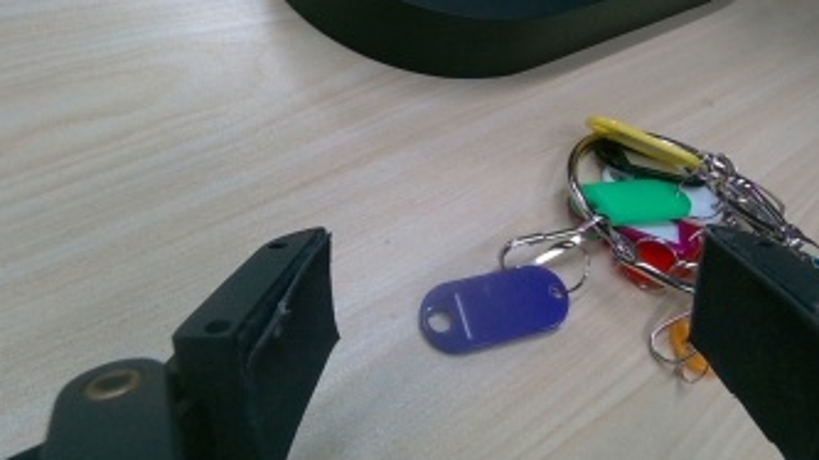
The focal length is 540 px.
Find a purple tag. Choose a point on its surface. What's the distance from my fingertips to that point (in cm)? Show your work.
Where the fingertips would meet: pixel (508, 262), depth ≈ 11.4 cm
Purple tag: pixel (483, 311), depth ≈ 15.8 cm
Forward = object depth - fingertip depth = 15.8 - 11.4 = 4.4 cm
Right of the fingertips ≈ -0.4 cm
Down from the fingertips ≈ 1.8 cm
Distance = √(forward² + right² + down²) = √(4.4² + (-0.4)² + 1.8²) = 4.8 cm
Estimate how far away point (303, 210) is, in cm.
16.6
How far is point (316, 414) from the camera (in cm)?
13.6
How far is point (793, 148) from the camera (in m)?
0.249
